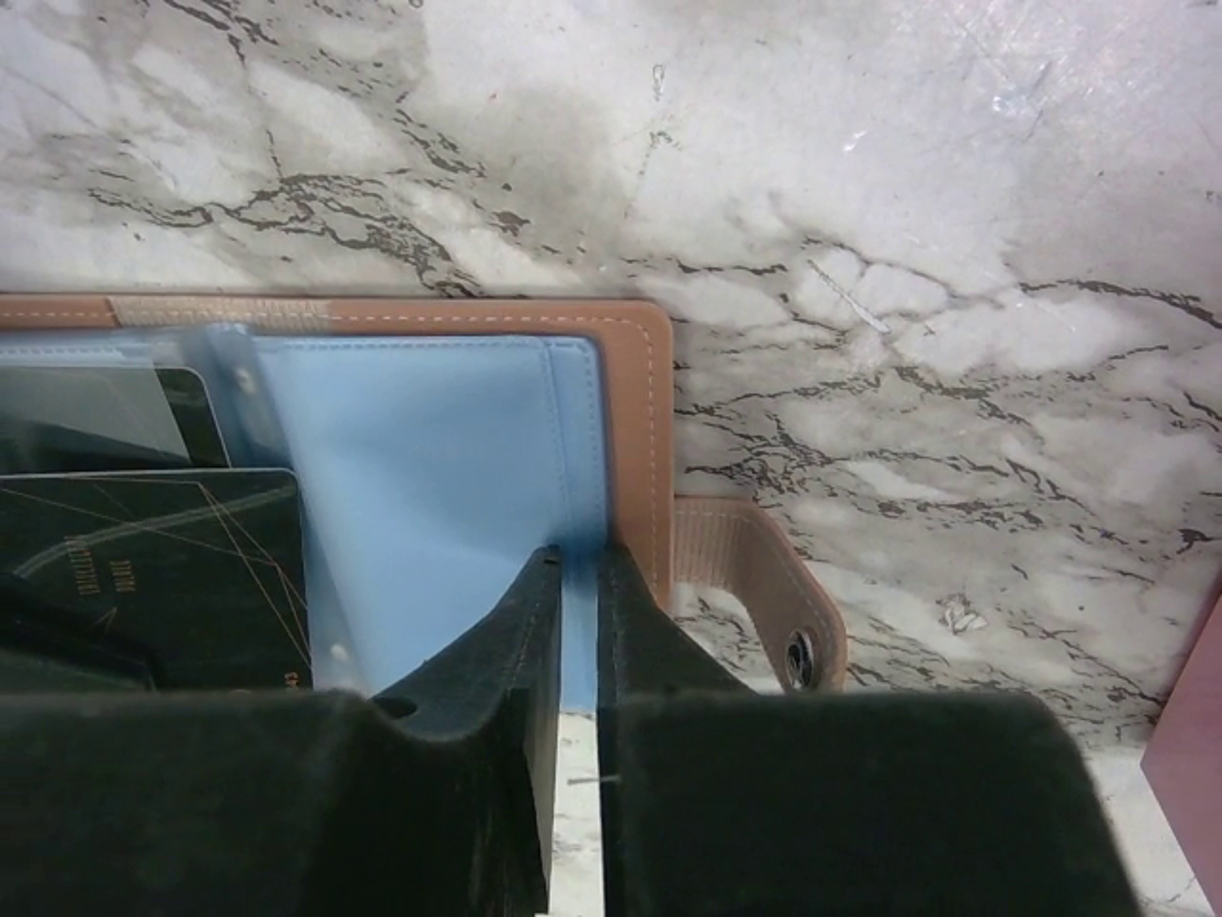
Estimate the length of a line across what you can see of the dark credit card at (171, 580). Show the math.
Physical size: about 5.4 cm
Edge pixels: (24, 584), (302, 577)
Size in the image = sqrt((302 - 24)^2 + (584 - 577)^2) = 278 px
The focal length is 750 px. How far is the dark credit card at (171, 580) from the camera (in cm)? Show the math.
Depth = focal length * physical size / size in the image = 750 * 5.4 / 278 = 14.6 cm
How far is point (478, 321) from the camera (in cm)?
12.7
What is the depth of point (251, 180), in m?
0.121
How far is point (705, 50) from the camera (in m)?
0.103
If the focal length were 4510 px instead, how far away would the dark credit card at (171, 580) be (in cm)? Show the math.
Depth = focal length * physical size / size in the image = 4510 * 5.4 / 278 = 87.6 cm
